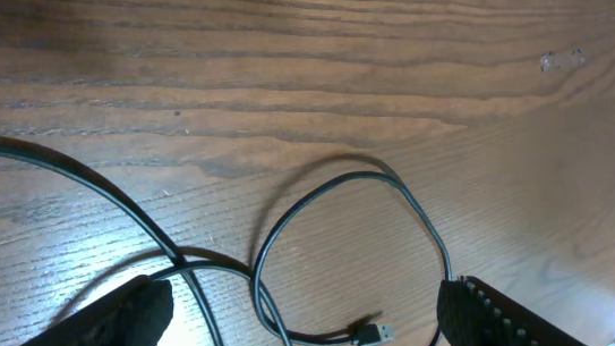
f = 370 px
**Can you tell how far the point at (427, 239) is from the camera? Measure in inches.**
11.8 in

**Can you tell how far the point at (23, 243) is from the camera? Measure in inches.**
6.0 in

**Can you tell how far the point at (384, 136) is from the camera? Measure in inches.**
9.7 in

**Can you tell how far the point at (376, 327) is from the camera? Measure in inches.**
10.8 in

